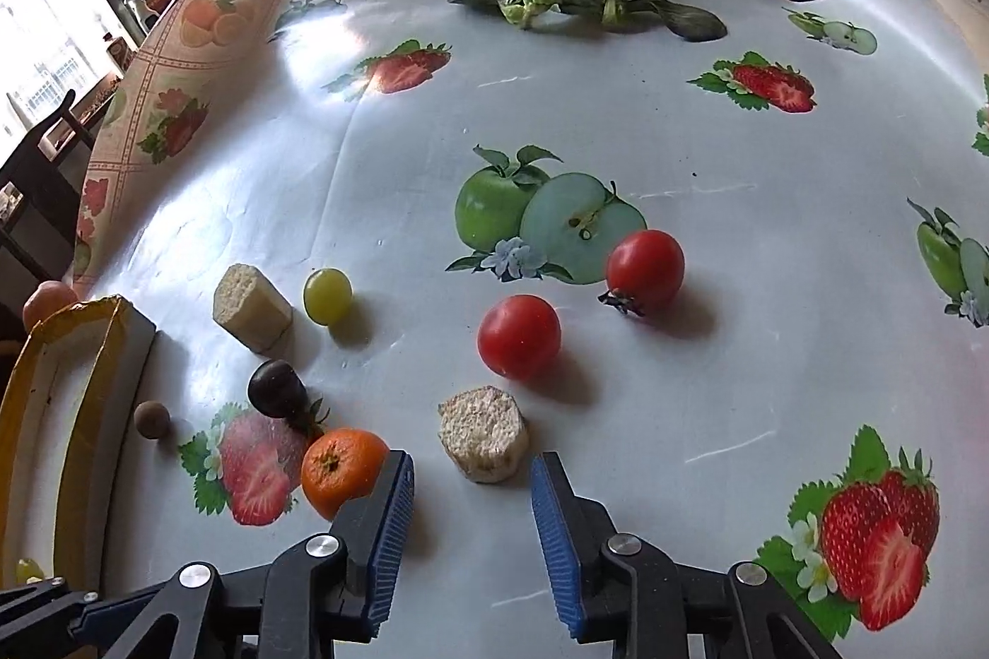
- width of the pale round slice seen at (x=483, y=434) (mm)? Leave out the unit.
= 27
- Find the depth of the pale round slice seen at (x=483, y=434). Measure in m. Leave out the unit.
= 0.142
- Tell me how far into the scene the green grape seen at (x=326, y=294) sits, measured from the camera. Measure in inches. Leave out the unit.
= 7.4
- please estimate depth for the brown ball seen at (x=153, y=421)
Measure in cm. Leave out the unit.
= 18.6
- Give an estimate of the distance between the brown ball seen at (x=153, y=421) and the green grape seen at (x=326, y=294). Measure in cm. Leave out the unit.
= 12.2
